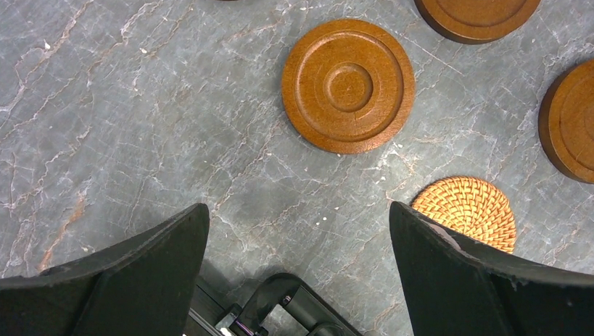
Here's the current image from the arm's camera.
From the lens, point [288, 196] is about 26.9 cm away.
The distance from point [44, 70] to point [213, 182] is 16.9 cm.
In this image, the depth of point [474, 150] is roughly 26.9 cm.
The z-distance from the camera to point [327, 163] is 26.8 cm.
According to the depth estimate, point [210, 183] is 26.8 cm from the camera.
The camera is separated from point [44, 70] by 26.4 cm.
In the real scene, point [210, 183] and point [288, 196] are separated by 6.7 cm, point to point.
